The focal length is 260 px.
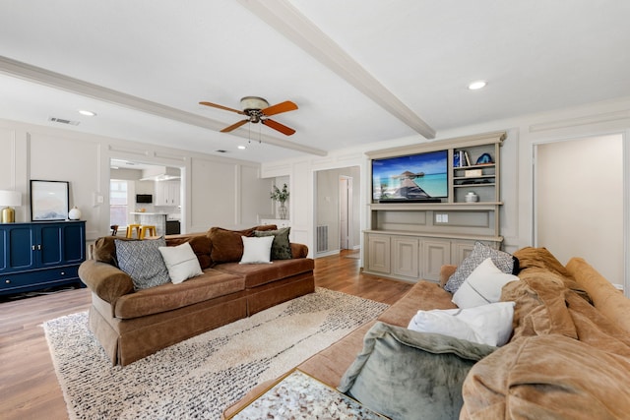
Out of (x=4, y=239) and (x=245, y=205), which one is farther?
(x=245, y=205)

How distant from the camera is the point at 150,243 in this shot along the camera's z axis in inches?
106

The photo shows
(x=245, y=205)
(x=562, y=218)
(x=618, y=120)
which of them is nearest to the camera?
(x=618, y=120)

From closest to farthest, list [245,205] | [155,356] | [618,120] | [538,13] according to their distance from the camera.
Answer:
[538,13], [155,356], [618,120], [245,205]

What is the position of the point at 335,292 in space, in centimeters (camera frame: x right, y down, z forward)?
(29, 119, 375)

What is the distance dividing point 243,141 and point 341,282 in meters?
3.06

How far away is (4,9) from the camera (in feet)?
5.44

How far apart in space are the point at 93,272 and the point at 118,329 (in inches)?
22.4

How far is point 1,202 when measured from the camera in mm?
3408

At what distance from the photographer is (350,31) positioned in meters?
1.86

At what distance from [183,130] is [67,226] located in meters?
2.22

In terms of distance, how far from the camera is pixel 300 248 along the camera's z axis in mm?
3887

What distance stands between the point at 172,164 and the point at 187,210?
3.29ft

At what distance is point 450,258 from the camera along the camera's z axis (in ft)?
12.8

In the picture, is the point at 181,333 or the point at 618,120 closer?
the point at 181,333

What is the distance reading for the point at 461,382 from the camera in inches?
29.0

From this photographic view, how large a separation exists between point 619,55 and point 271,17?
111 inches

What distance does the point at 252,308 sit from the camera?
293cm

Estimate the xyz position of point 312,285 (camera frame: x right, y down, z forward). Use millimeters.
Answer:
(-35, 1074, 3711)

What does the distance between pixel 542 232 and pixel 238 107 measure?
529cm

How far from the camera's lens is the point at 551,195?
4.43 meters

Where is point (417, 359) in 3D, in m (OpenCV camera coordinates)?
(0.30, 0.44, 0.76)

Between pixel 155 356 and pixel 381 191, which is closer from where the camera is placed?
pixel 155 356
